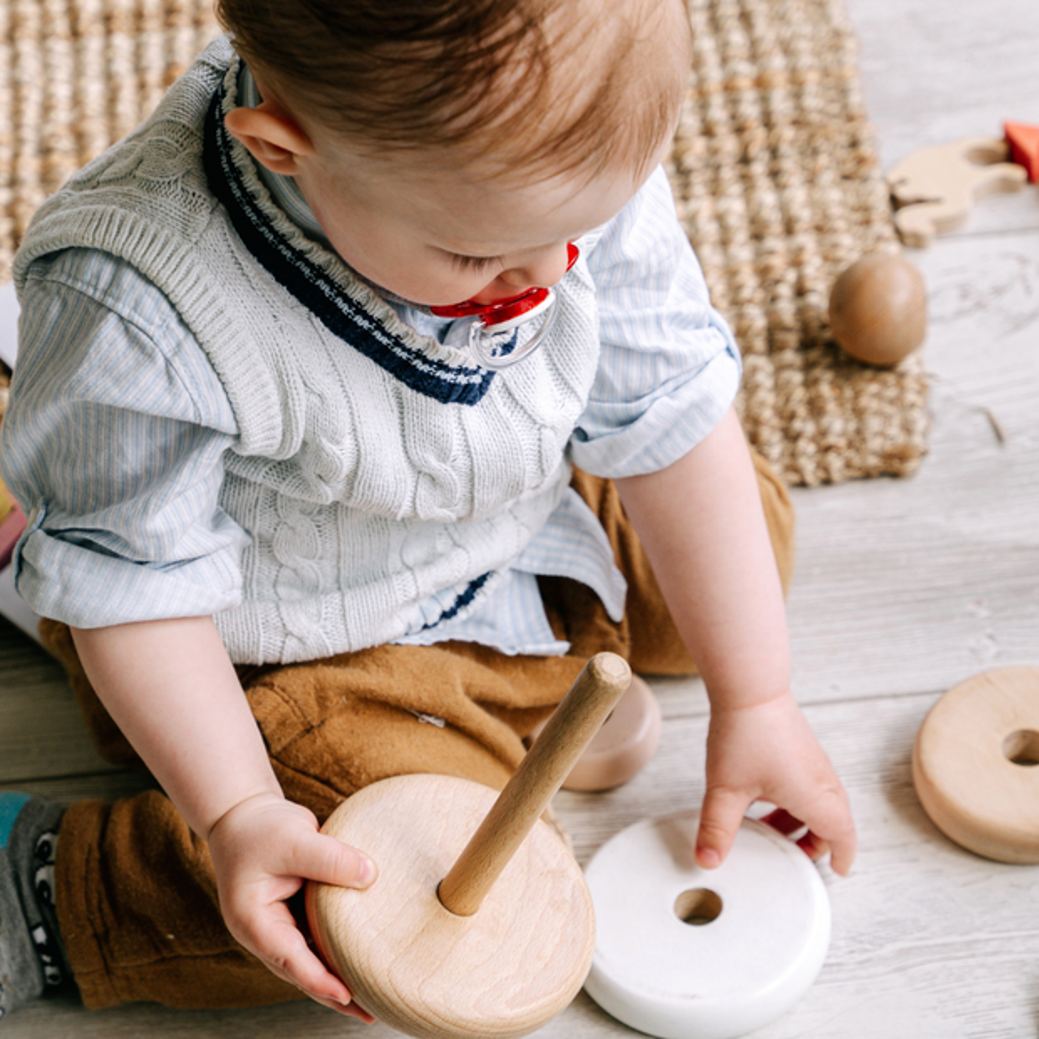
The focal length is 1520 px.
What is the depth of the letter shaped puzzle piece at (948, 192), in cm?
97.3
